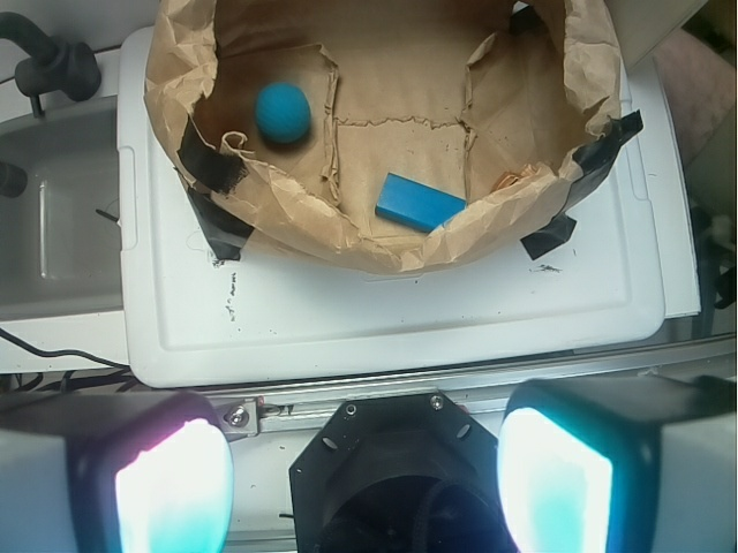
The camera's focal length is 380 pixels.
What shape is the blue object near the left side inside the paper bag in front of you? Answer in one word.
Sphere
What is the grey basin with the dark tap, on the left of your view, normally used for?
It is normally used for washing things with water.
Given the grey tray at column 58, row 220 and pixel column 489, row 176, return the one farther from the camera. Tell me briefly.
That's the grey tray at column 58, row 220.
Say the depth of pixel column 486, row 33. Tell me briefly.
The depth is 29.2 centimetres.
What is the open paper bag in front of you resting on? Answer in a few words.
A white plastic lid
